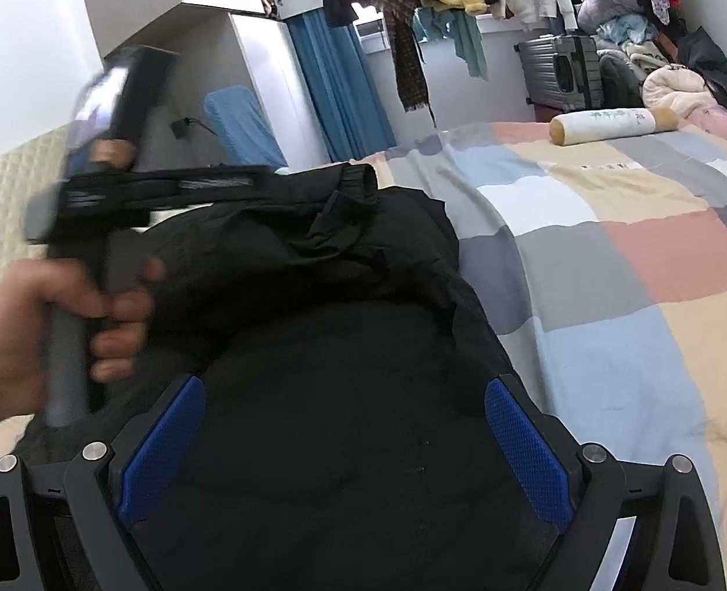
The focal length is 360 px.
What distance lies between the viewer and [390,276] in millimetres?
327

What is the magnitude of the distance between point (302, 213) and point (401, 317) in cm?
13.6

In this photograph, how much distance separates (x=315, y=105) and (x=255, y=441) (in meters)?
2.153

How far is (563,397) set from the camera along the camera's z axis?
0.230 m

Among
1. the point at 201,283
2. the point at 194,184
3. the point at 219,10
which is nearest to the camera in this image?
the point at 194,184

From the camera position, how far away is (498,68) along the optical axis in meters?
1.785

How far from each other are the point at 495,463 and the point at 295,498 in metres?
0.118

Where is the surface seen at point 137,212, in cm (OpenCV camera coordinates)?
(-10.6, -3.8, 14.0)

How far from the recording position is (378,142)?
208.1cm

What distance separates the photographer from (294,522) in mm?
175

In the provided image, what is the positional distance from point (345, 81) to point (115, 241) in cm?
209.9

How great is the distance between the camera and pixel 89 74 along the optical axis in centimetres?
91.7

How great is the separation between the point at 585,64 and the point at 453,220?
5.123ft

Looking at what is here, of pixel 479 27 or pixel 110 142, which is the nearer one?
pixel 110 142

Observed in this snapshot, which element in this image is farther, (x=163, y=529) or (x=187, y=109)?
(x=187, y=109)

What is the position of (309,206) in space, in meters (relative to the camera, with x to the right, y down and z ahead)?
(-0.052, -0.086, 0.338)

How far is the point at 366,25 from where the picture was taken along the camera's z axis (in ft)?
5.562

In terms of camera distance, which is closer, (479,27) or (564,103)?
(564,103)

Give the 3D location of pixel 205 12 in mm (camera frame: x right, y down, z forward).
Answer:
(-607, -1110, 977)

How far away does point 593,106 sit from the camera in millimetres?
1332

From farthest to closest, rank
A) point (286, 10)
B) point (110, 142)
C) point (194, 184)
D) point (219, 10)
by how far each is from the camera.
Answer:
1. point (286, 10)
2. point (219, 10)
3. point (194, 184)
4. point (110, 142)

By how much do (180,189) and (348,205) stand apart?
19.9cm

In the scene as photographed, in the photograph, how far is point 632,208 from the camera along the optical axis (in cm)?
40.1
